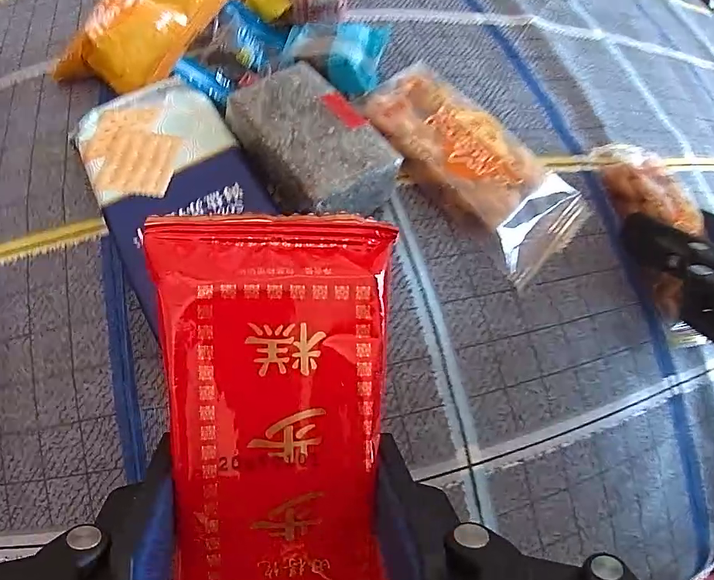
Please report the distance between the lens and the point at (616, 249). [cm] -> Maybe 19.2 cm.
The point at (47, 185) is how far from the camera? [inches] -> Close to 6.2 in.
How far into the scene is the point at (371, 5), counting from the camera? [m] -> Close to 0.230 m.
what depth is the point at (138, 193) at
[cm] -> That's 14.6 cm.
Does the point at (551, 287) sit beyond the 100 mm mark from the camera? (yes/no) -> Yes.
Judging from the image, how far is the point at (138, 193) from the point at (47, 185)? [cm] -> About 5.3 cm.
